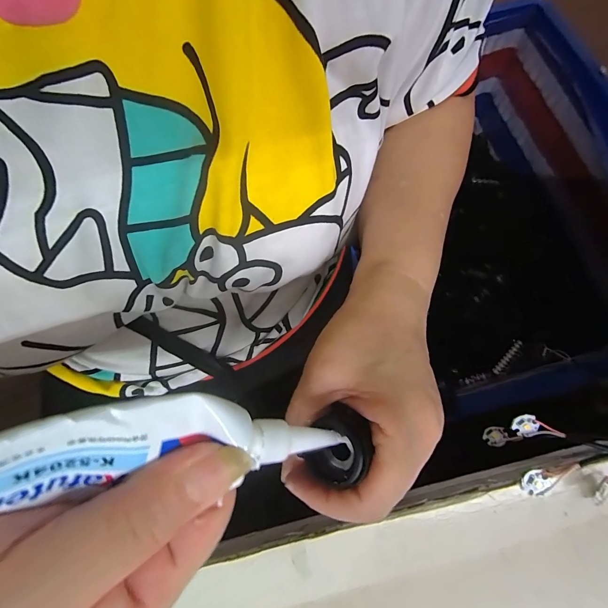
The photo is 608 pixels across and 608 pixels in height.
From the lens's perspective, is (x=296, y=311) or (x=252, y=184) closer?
(x=252, y=184)

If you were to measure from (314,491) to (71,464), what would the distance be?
92 millimetres

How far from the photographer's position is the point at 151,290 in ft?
0.61

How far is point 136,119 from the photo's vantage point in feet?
0.45

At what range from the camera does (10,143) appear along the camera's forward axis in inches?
5.18

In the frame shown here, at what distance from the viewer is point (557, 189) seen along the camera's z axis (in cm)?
81.9

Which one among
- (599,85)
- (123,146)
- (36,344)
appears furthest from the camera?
(599,85)

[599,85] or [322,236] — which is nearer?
[322,236]

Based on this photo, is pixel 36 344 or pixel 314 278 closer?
pixel 36 344

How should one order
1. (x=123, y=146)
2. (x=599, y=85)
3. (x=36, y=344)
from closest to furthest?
(x=123, y=146), (x=36, y=344), (x=599, y=85)

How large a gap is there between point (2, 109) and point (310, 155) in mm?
122

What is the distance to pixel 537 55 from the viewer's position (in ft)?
2.59

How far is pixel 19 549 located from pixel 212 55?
161 millimetres

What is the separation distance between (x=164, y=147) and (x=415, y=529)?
23.5 cm

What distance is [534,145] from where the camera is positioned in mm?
861

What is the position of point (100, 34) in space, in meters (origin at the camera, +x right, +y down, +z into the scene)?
(-0.073, -0.097, 0.116)

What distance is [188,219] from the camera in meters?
0.16

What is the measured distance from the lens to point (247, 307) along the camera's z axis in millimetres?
237

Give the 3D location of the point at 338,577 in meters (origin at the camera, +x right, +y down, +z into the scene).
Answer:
(0.018, 0.145, 0.171)

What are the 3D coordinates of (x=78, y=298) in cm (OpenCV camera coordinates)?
(-11.2, -0.3, 15.9)

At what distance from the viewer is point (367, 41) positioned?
5.50 inches

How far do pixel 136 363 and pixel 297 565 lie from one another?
0.543 ft
